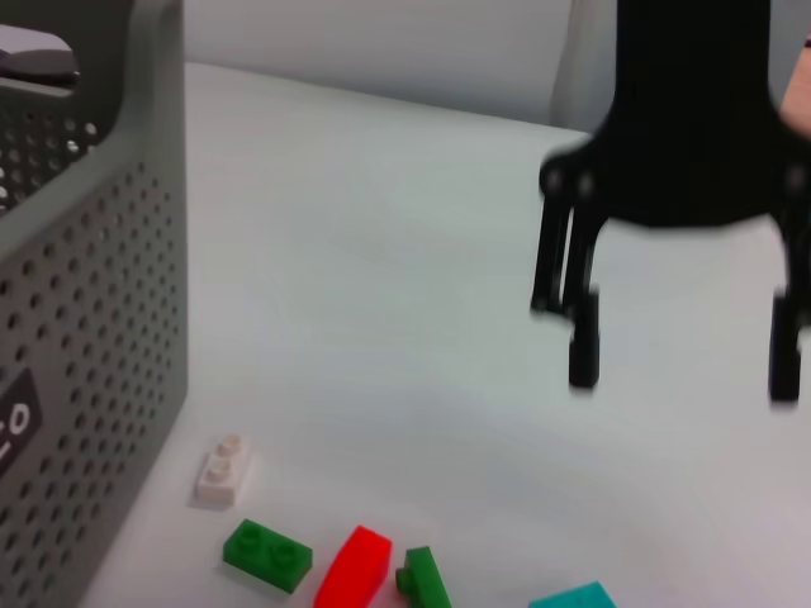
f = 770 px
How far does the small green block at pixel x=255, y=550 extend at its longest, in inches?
1.3 inches.
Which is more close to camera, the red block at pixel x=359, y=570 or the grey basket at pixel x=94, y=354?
The grey basket.
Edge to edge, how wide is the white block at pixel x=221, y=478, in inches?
0.6 inches.
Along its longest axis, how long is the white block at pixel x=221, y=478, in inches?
1.2 inches.
